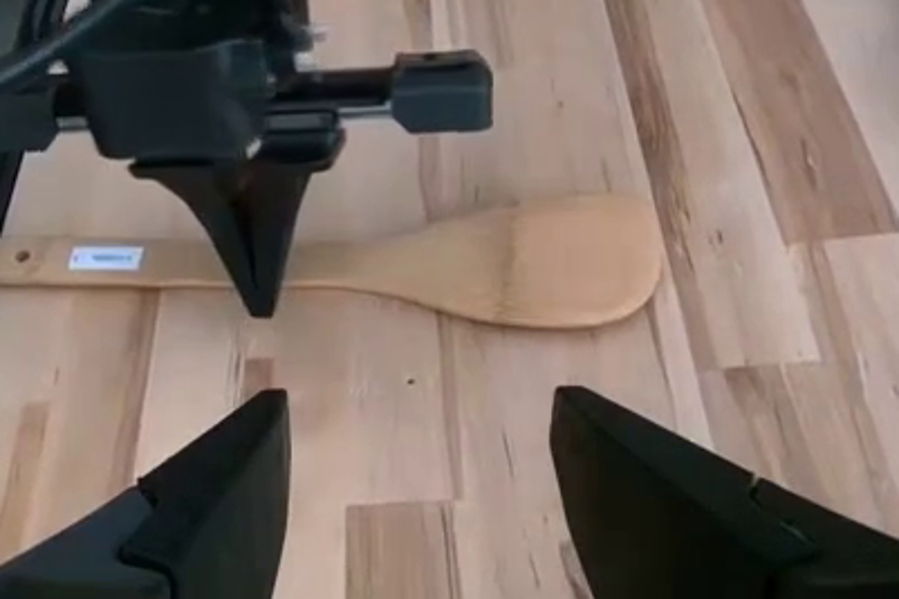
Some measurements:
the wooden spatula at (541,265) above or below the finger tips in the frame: Above
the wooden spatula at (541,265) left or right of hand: Right
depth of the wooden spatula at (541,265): 300 mm
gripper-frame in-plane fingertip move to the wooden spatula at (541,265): Right by 63 mm, down by 40 mm
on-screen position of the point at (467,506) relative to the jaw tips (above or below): Below
